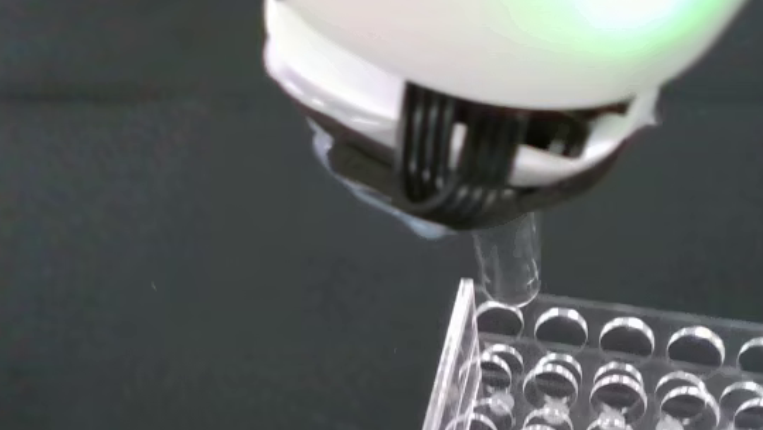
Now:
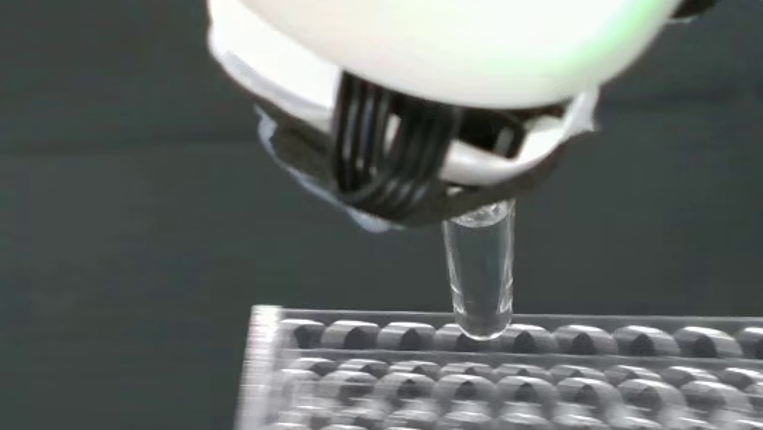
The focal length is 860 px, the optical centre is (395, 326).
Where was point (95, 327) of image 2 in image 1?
[265, 285]
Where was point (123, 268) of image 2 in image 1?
[299, 226]
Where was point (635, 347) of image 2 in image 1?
out of view
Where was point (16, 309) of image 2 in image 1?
[187, 257]
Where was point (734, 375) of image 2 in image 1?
out of view
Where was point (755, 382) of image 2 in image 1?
out of view
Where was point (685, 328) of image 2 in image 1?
out of view
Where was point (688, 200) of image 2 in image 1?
out of view
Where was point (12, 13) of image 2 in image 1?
out of view
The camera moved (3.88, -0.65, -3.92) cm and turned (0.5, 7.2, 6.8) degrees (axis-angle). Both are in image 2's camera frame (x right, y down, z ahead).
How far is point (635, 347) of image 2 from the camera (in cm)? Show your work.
Same point in image 1: out of view, so can't triangulate
Depth by eye ≈ 43.0 cm
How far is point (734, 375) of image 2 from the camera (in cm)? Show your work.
Same point in image 1: out of view, so can't triangulate
Depth by eye ≈ 41.8 cm
